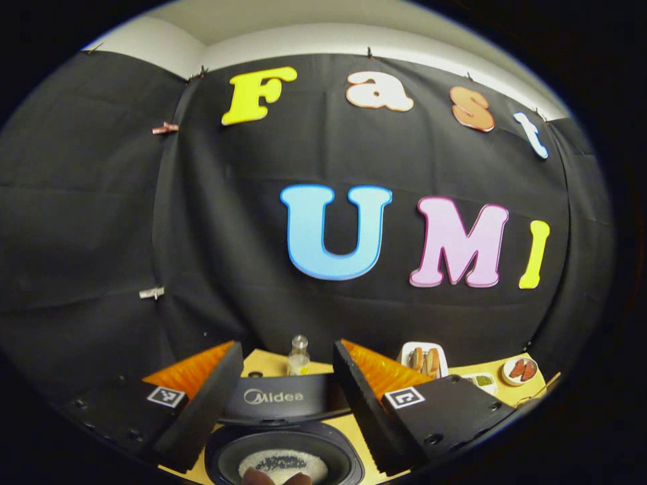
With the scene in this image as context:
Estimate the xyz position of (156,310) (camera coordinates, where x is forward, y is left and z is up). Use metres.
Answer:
(0.620, 0.638, -0.301)

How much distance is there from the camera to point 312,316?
681mm

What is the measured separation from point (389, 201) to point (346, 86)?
51.9cm

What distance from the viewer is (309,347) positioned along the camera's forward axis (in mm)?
682

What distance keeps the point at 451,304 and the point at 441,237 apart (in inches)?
10.38

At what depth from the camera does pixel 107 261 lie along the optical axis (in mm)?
439

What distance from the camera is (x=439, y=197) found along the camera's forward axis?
1.998 ft

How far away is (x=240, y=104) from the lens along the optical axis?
2.138ft

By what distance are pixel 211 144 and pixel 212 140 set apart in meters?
0.020

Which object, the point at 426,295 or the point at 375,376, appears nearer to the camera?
the point at 375,376

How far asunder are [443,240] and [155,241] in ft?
3.337

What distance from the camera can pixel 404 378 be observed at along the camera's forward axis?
86mm

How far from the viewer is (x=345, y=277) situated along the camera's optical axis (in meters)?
0.667

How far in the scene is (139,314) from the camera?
0.540 meters

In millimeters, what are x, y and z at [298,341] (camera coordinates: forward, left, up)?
(524, 60, -301)

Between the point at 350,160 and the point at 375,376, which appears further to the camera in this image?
the point at 350,160

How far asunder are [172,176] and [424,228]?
37.32 inches

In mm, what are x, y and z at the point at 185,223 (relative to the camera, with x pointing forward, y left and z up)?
(702, 519, 84)

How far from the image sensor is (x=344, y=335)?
2.204 feet

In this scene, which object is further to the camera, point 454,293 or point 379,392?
point 454,293

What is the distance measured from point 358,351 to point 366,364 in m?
0.018
